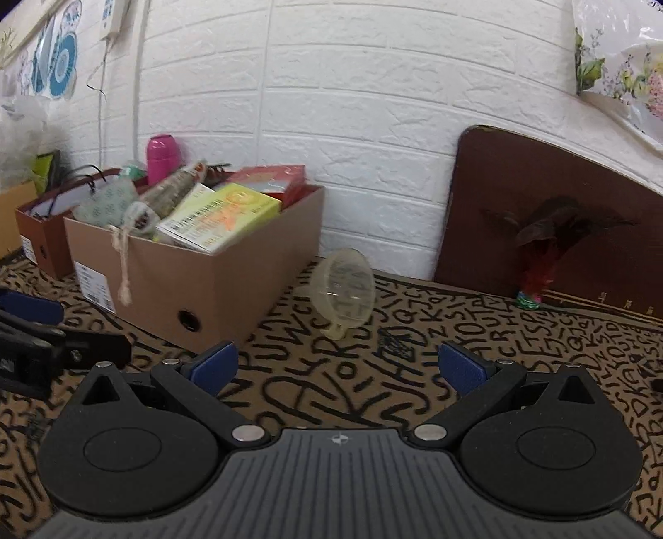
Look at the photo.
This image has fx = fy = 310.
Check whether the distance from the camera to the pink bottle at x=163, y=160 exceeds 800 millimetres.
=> No.
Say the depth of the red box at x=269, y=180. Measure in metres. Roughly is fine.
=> Around 0.39 metres.
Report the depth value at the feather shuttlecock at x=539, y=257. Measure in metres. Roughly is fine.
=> Around 0.39 metres.
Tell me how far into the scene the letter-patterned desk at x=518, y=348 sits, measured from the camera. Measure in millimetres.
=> Around 335 millimetres.
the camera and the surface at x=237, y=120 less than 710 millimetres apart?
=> Yes.
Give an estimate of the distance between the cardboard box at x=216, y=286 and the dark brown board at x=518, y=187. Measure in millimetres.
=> Around 424 millimetres.
